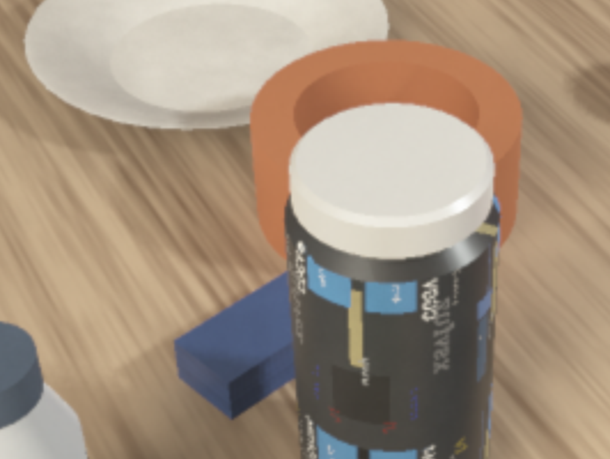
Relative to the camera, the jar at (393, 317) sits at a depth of 418 millimeters.
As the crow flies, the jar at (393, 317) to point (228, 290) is 181 millimeters.
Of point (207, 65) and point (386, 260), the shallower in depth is point (386, 260).
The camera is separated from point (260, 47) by 723 millimeters.
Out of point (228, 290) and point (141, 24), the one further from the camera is point (141, 24).
